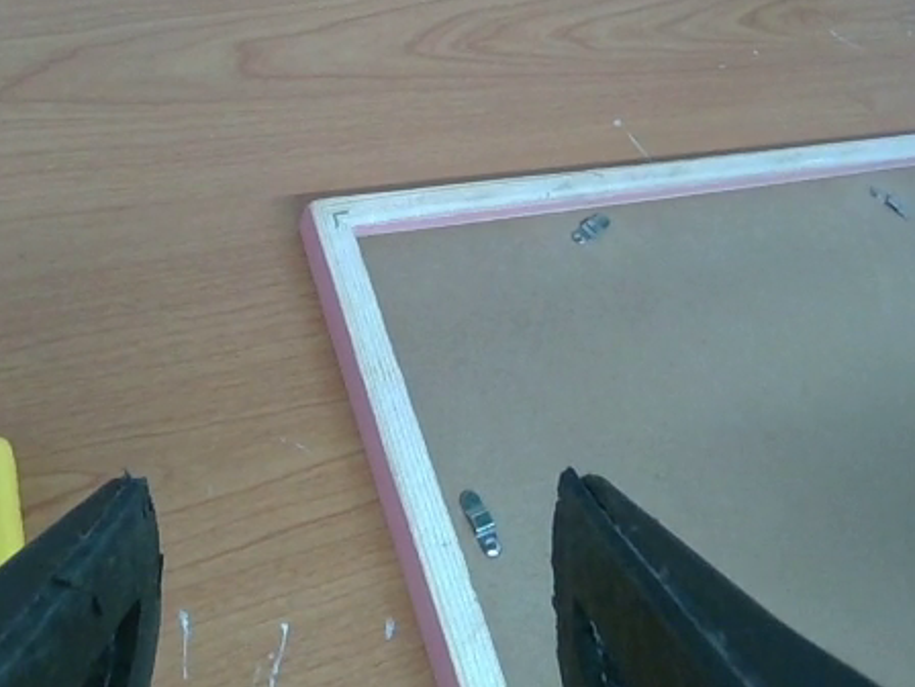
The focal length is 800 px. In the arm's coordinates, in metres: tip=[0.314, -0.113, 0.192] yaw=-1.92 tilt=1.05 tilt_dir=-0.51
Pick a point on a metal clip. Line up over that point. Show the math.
Metal clip: at (480, 520)
Spot straight below the gripper: (195, 678)
Gap right in the picture ≈ 0.095 m
Gap up in the picture ≈ 0.053 m
Picture right, in the arm's axes = (cos(yaw), sin(yaw)) = (cos(-1.92), sin(-1.92)) = (-0.342, -0.940)
Picture up, in the arm's axes = (-sin(yaw), cos(yaw)) = (0.940, -0.342)
Move = gap right · picture right + gap up · picture up = 0.095 · (-0.342, -0.940) + 0.053 · (0.940, -0.342) = (0.017, -0.107) m
New position = tip + move = (0.314, -0.113) + (0.017, -0.107) = (0.331, -0.220) m
Distance to move = √(0.017² + (-0.107)²) = 0.108 m
Lined up before the move (within 0.02 m)? 0.108 ≥ 0.02, so no
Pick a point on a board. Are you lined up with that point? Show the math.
Board: at (771, 354)
Spot straight below the gripper: (195, 678)
Gap right in the picture ≈ 0.243 m
Gap up in the picture ≈ 0.135 m
Picture right, in the arm's axes = (cos(yaw), sin(yaw)) = (cos(-1.92), sin(-1.92)) = (-0.342, -0.940)
Picture up, in the arm's axes = (-sin(yaw), cos(yaw)) = (0.940, -0.342)
Move = gap right · picture right + gap up · picture up = 0.243 · (-0.342, -0.940) + 0.135 · (0.940, -0.342) = (0.044, -0.275) m
New position = tip + move = (0.314, -0.113) + (0.044, -0.275) = (0.358, -0.388) m
Distance to move = √(0.044² + (-0.275)²) = 0.278 m
Lined up (within 0.02 m)? 0.278 ≥ 0.02, so no
